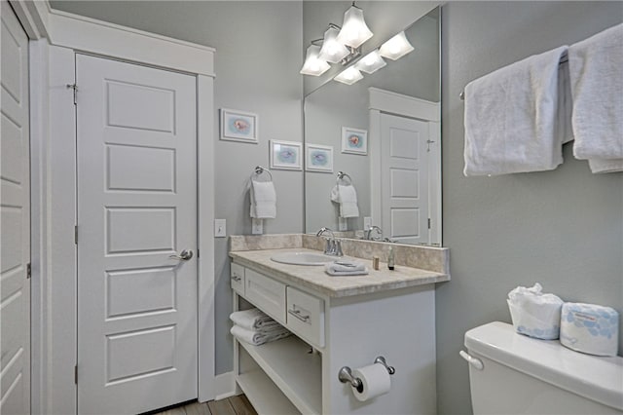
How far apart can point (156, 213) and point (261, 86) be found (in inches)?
44.2

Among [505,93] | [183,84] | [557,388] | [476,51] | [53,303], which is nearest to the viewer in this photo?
[557,388]

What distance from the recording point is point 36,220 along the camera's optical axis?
1.59m

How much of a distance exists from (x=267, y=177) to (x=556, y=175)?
5.50ft

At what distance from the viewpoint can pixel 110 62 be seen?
6.02ft

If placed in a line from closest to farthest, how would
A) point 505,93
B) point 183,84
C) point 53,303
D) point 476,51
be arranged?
point 505,93 → point 476,51 → point 53,303 → point 183,84

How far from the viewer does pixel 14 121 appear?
4.48ft

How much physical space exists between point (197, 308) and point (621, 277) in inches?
79.1

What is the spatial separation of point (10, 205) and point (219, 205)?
103cm

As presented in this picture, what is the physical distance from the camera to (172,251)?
1.98 m

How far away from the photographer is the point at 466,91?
1218 millimetres

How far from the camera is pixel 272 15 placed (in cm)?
235

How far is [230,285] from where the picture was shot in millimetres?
2156

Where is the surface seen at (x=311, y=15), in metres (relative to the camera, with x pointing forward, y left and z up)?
(2.36, 0.00, 1.40)

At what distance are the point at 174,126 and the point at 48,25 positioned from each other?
29.1 inches

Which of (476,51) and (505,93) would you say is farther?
(476,51)

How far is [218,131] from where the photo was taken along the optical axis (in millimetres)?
2141

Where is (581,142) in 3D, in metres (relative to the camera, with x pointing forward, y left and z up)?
(0.85, -0.71, 0.17)

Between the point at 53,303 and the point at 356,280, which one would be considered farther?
the point at 53,303

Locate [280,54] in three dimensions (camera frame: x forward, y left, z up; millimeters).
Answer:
(2381, 225, 1126)

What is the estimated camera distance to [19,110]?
4.72 ft

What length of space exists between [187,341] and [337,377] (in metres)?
1.22
